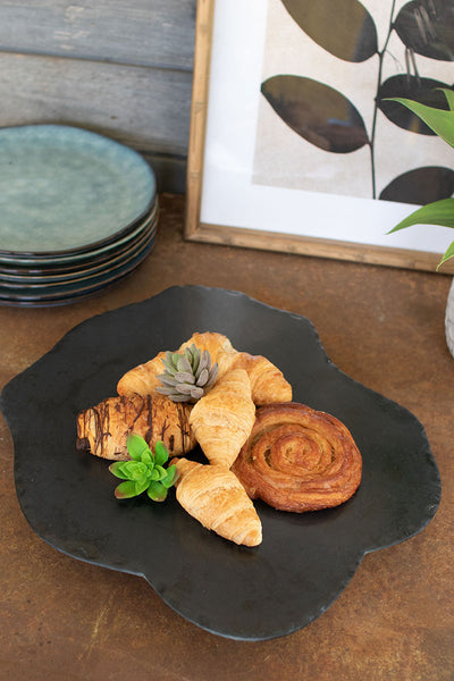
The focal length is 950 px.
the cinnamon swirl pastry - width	102 mm
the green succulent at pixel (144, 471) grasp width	59 mm
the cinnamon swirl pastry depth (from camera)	803 mm
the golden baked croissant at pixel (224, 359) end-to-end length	140 mm
